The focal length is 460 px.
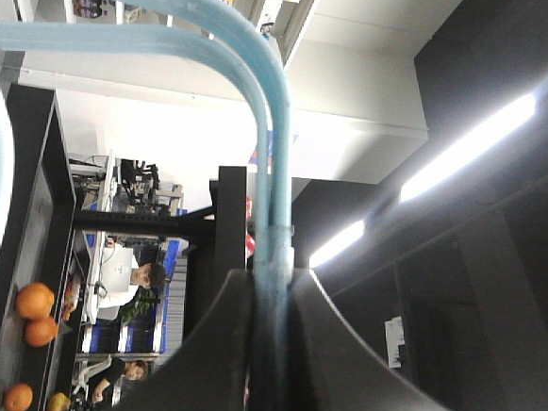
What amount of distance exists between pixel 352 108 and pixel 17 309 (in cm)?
298.9

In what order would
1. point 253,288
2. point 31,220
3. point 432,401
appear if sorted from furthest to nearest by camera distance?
point 31,220
point 253,288
point 432,401

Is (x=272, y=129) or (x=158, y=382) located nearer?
(x=158, y=382)

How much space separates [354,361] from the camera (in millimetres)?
78

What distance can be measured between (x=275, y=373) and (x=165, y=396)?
0.136ft

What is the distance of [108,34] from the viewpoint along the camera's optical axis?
151 millimetres

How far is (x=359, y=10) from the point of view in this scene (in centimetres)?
367.4

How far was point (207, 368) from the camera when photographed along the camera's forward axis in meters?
0.074

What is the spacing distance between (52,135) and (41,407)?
0.881 metres

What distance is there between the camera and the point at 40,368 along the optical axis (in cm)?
154.3

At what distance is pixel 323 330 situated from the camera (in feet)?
0.288

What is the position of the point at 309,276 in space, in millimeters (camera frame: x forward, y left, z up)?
(110, -8, -17)

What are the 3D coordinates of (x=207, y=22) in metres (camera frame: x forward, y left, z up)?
(0.136, 0.019, 0.054)

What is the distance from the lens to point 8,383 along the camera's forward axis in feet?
4.412

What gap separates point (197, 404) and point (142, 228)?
75.10 inches

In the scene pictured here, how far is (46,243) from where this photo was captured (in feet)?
5.507

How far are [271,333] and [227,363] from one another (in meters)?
0.033

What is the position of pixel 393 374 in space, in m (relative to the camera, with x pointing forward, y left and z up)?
(0.075, -0.019, -0.027)

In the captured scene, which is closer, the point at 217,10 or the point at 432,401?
the point at 432,401

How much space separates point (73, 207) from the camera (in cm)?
175.0

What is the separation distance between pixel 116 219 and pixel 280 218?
1.835 meters

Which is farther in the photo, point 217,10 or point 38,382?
point 38,382

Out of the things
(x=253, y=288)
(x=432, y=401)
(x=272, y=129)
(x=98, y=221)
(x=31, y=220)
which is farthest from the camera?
(x=98, y=221)
